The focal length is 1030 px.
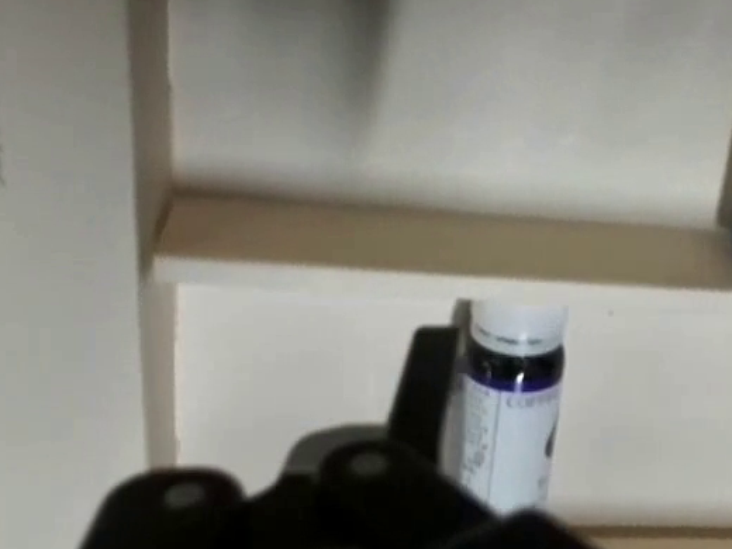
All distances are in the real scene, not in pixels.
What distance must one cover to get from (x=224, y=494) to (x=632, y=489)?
173 millimetres

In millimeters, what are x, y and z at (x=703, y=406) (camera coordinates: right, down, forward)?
(85, 33, 251)

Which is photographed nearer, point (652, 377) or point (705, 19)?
point (705, 19)

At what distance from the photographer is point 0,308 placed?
0.705 feet

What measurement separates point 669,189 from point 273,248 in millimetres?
89

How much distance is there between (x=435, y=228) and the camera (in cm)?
22.8

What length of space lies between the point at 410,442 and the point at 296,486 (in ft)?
0.046

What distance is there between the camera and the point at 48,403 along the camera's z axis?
0.225 meters

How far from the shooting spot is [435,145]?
0.737ft

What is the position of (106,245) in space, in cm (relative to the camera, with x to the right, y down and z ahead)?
(-4.8, -0.6, 20.9)

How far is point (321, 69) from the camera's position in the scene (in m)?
0.218

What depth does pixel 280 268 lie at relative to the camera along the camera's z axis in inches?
8.62

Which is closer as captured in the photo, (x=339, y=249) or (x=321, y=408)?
(x=339, y=249)

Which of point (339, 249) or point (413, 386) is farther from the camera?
point (339, 249)

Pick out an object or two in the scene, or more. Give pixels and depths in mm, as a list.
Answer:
- pale box [47, 307]: 215 mm

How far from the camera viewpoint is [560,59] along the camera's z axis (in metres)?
0.215

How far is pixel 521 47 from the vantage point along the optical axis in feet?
0.703

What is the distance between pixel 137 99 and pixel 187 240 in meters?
0.034
